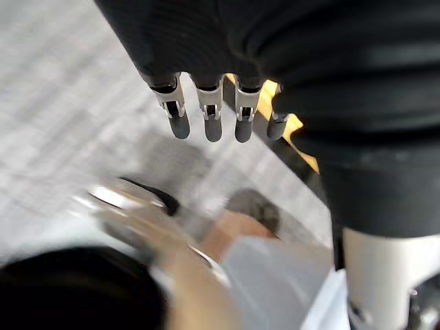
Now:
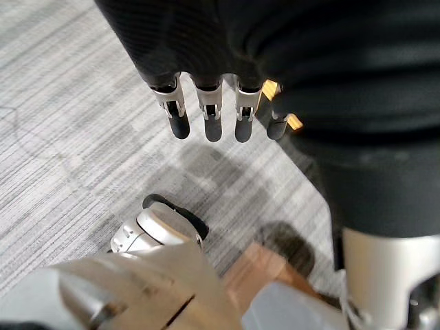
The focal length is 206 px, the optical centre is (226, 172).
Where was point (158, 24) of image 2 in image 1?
on the gripper
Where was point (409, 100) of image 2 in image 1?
on the gripper
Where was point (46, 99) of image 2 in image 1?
out of view
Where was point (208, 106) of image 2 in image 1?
on the gripper
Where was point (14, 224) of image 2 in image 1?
out of view
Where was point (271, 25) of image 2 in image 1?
on the gripper
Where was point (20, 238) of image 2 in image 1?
out of view
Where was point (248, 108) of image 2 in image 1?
on the gripper
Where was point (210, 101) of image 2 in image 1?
on the gripper
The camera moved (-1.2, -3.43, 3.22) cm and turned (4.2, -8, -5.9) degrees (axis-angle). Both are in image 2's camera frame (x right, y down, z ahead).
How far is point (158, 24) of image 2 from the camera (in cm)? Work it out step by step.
Match in image 1: it moves with the camera, so can't triangulate
Estimated depth ~ 6.5 cm
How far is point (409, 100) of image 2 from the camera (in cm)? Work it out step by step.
Match in image 1: it moves with the camera, so can't triangulate
Estimated depth ~ 4.3 cm
